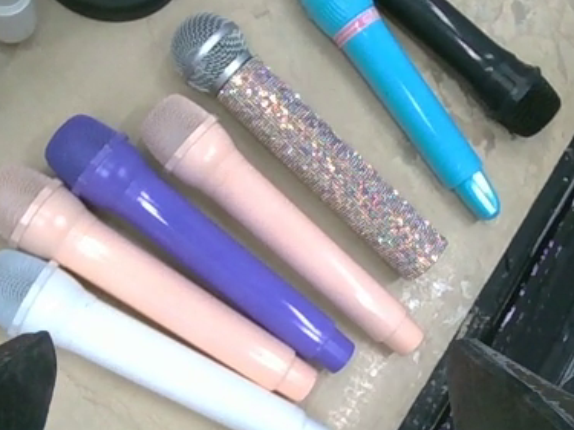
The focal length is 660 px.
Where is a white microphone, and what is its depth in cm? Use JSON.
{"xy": [28, 296], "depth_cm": 37.3}
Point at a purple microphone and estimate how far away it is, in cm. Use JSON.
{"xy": [91, 155], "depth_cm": 39.4}
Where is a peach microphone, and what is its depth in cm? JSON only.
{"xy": [32, 211], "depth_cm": 37.9}
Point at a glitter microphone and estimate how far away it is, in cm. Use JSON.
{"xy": [222, 71], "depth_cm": 43.0}
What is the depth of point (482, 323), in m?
0.490
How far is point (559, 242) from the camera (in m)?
0.515
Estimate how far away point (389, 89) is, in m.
0.474
